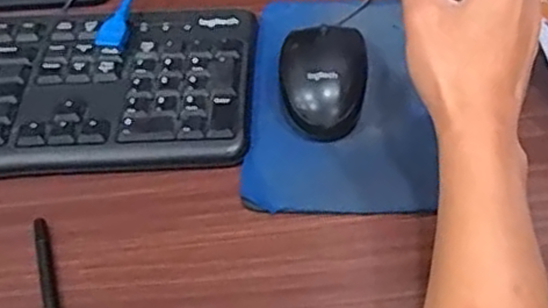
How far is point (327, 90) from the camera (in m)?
0.47
